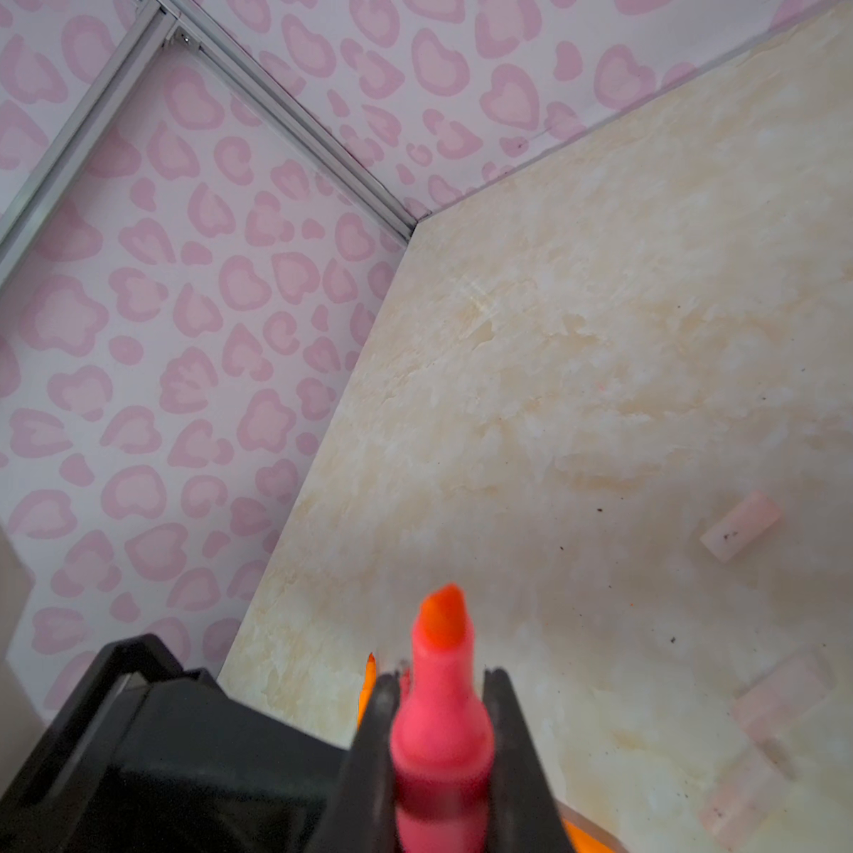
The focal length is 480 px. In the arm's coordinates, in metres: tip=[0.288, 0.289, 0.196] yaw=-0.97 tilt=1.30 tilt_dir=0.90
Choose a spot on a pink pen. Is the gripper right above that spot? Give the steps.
Pink pen: pixel (441, 730)
Spot straight below the gripper: (766, 777)
Offset right in the picture ≈ 0.023 m (as if seen from straight overhead; perspective puts the point's pixel left of the landing spot)
Offset up in the picture ≈ -0.009 m (as if seen from straight overhead; perspective puts the point's pixel above the landing spot)
Picture right, in the arm's axes = (cos(yaw), sin(yaw)) = (cos(-0.97), sin(-0.97)) = (0.565, -0.825)
Picture up, in the arm's axes = (-sin(yaw), cos(yaw)) = (0.825, 0.565)
Move = offset right · picture right + offset up · picture up = 0.023 · (0.565, -0.825) + (-0.009) · (0.825, 0.565) = (0.006, -0.024) m
Target = tip + move = (0.288, 0.289) + (0.006, -0.024) = (0.294, 0.265) m
Length of the move = √(0.006² + (-0.024)²) = 0.025 m
Lined up (within 0.02 m)? 0.025 ≥ 0.02, so no
